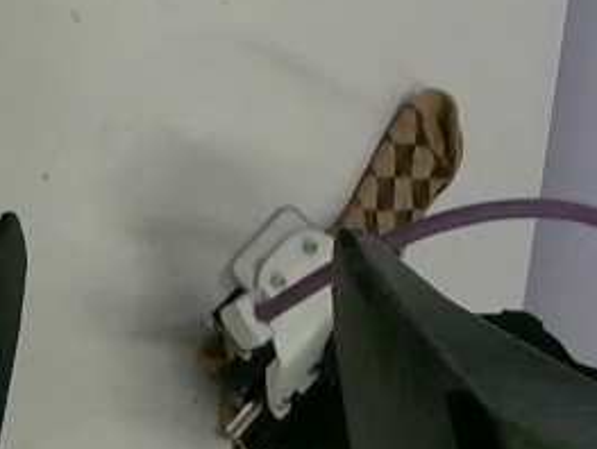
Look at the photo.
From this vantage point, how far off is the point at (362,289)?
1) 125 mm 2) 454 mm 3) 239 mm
1
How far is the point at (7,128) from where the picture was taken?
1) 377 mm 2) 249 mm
1
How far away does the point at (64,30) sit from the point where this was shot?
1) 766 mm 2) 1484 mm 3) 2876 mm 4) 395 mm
4
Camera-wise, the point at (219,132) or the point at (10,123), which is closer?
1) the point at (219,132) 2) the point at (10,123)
2
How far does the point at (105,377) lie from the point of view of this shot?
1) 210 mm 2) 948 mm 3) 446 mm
3
